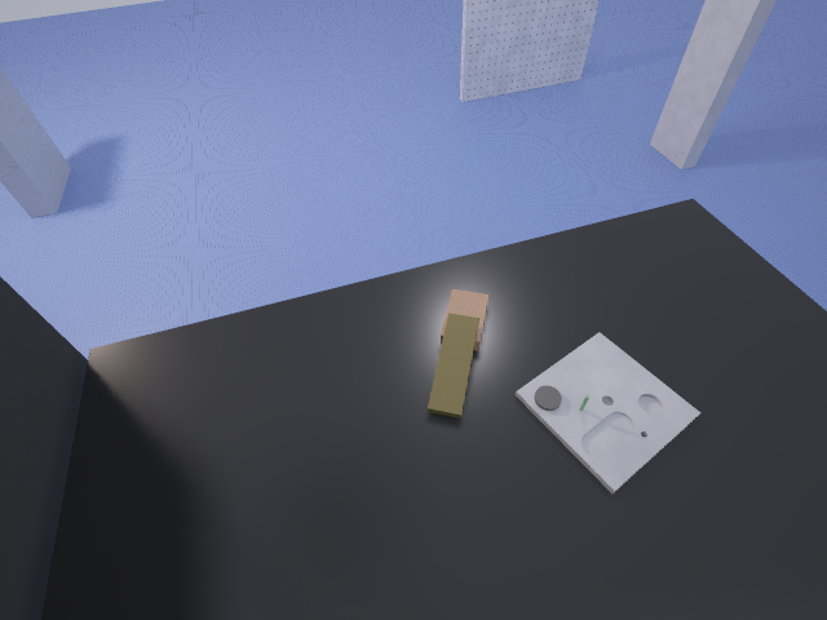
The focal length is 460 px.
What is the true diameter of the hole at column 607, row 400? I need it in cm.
around 1.4 centimetres

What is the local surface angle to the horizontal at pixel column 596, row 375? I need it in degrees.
around 0°

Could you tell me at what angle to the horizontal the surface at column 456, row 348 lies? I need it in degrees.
around 11°

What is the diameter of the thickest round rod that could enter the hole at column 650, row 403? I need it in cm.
around 2.7 centimetres

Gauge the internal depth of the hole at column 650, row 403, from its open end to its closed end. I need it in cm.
around 0.6 centimetres

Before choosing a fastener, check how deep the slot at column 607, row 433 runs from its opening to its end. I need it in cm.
around 0.4 centimetres

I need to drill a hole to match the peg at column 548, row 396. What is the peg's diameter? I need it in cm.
around 3.2 centimetres

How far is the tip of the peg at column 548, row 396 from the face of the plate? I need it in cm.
around 0.6 centimetres

